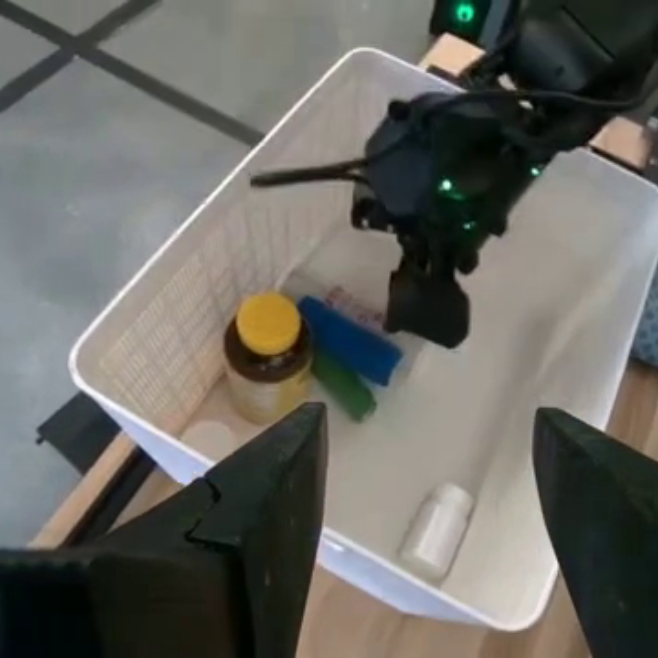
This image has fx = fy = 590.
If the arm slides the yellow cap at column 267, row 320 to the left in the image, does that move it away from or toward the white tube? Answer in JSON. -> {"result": "away from"}
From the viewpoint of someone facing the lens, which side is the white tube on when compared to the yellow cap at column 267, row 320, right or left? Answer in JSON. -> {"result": "left"}
